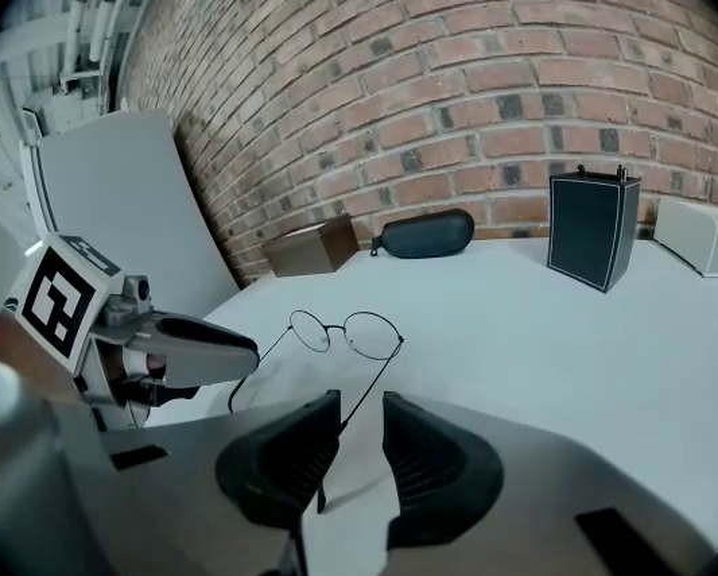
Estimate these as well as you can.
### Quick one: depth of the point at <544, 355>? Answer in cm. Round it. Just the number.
13

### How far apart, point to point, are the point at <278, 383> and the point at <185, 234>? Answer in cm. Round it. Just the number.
72

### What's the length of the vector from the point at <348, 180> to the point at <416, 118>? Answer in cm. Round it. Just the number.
19

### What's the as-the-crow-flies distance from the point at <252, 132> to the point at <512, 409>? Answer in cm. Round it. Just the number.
73

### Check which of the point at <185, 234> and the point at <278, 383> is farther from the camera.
point at <185, 234>

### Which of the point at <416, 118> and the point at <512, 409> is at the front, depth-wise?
point at <512, 409>

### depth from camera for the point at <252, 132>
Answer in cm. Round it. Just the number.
45

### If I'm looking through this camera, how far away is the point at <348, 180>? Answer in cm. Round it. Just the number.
42

